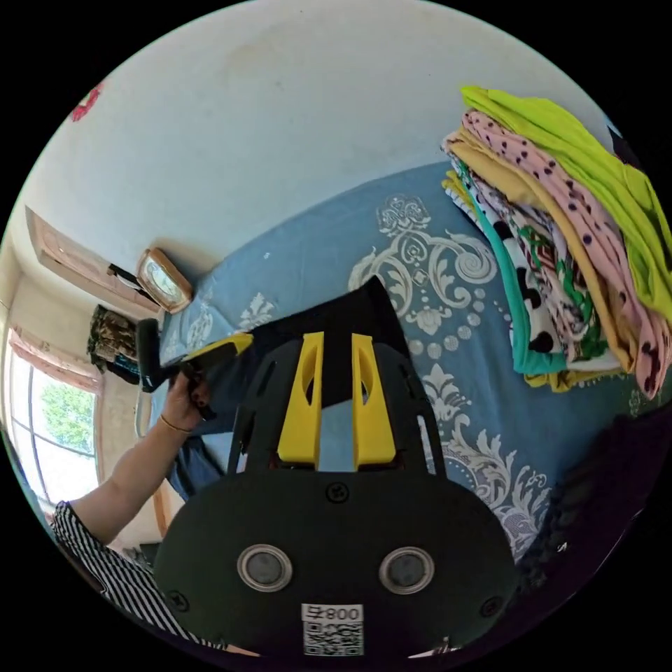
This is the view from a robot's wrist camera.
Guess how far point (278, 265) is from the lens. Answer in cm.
43.4
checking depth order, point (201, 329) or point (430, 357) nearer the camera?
point (430, 357)
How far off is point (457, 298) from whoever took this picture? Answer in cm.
22.0
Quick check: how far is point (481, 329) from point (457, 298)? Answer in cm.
5.1
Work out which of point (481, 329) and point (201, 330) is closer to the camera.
point (481, 329)
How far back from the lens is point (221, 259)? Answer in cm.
68.0
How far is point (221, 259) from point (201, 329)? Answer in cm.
30.8
